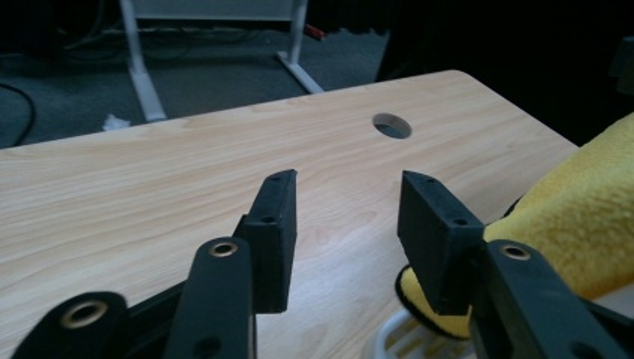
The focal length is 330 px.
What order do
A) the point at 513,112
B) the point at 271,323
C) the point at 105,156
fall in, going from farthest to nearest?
the point at 513,112 > the point at 105,156 > the point at 271,323

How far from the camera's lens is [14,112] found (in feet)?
3.67

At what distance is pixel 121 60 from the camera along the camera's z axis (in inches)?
57.63

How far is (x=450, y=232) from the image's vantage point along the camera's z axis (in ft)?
0.24

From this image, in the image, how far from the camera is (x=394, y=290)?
238mm

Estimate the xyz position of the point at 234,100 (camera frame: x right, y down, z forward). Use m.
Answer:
(-0.366, -0.347, 1.425)

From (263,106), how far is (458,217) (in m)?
0.32

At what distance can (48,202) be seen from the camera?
0.23m

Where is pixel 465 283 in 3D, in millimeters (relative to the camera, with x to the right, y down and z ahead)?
(35, 24, 76)

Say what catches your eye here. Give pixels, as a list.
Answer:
- cloth (583, 217)

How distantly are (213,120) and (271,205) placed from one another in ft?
0.90

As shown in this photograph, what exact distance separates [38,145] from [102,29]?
158.0cm

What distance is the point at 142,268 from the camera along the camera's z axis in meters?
0.21

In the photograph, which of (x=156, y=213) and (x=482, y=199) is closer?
(x=156, y=213)

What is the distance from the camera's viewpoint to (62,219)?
0.732ft

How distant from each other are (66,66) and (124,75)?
22.7 cm

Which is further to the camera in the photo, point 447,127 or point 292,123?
point 447,127

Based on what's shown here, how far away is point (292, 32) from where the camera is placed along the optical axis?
1.61m
